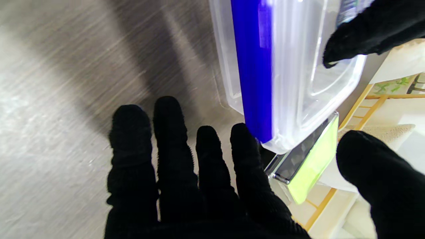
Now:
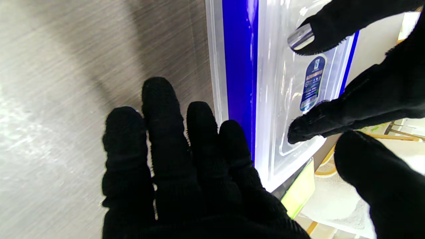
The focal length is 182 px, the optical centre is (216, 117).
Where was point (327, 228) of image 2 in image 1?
[347, 193]
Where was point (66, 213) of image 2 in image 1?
[48, 175]
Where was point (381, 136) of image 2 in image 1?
[403, 96]
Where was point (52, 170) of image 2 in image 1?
[15, 113]
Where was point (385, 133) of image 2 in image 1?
[407, 92]
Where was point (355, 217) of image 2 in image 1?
hidden
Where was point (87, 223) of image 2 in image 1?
[79, 188]
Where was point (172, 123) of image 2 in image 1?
moved
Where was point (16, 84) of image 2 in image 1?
out of view
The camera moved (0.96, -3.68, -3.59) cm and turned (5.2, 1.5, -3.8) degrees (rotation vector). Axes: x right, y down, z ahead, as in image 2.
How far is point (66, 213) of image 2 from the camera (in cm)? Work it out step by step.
Same point in image 1: (48, 175)
Lens distortion: small
Without the rotation = (48, 175) rotated by (-5.2, -1.5, 3.8) degrees = (29, 183)
Shift in x = 29 − 66 = -37 px
Pixels from centre = 29 − 216 = -187 px
Depth = (focal length × move right − pixels from centre × move ahead) ÷ shift = (182 × 0.96 − (-187) × (-3.59)) ÷ (-37) = (174.72 − 671.33) ÷ (-37) = -496.61 ÷ (-37) = 13.4 cm
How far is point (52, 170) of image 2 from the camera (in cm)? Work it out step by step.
Same point in image 1: (15, 113)
Lens distortion: too large to triangulate
Estimated depth ≈ 12.2 cm
